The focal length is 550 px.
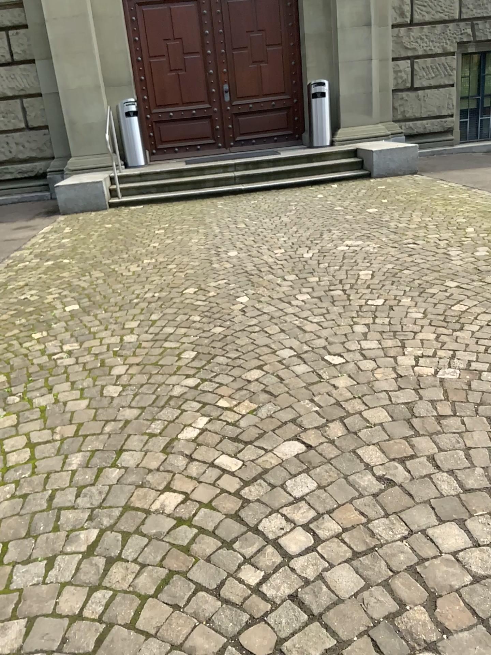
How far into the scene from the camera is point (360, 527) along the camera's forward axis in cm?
167

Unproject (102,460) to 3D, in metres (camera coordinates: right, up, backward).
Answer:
(-0.55, -0.54, -2.11)

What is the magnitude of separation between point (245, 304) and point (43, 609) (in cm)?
229

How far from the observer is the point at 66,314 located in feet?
12.2

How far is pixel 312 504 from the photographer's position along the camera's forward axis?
178 cm

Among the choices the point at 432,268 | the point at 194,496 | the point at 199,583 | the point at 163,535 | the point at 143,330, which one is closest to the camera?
the point at 199,583

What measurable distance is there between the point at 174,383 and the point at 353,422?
0.90m

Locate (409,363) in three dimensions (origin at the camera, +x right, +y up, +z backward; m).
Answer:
(0.78, -0.20, -2.60)

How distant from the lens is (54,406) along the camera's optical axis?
255 centimetres

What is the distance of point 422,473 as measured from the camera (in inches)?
73.5

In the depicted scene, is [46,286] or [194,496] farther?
[46,286]

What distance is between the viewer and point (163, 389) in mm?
2609

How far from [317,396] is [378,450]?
456 mm

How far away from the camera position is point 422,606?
1.40 metres

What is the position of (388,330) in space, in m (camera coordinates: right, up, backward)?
(0.79, -0.05, -2.98)

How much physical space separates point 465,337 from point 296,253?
1995 mm

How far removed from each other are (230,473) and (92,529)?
500 millimetres

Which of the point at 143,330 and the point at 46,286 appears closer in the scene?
the point at 143,330

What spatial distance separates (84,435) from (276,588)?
3.72ft

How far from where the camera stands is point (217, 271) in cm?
427

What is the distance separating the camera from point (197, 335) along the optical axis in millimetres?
3158

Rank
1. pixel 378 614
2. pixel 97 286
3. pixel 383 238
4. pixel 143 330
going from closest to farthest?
pixel 378 614 < pixel 143 330 < pixel 97 286 < pixel 383 238

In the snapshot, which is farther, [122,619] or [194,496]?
[194,496]
